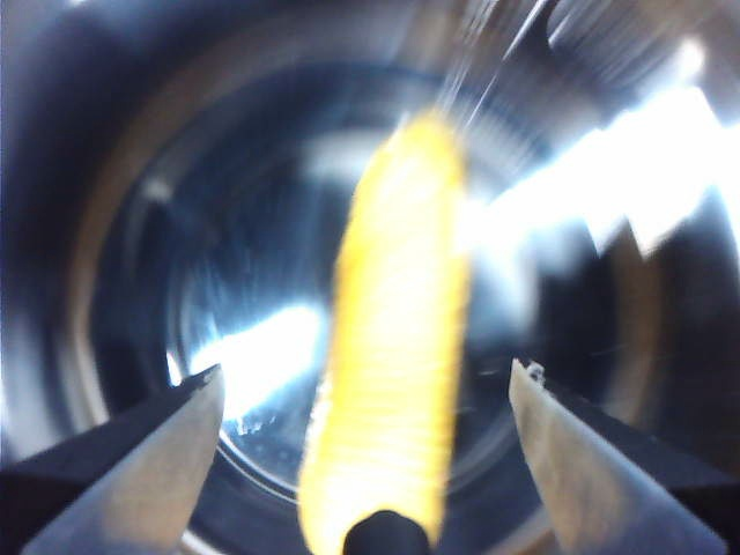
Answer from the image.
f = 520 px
How far from the camera would you say the yellow corn seen at (393, 348) is (cm)?
Answer:
14.5 centimeters.
Q: lateral offset of the yellow corn seen at (393, 348) from the end effector's fingertips. Measure in cm.
Answer:
Right 0.4 centimeters.
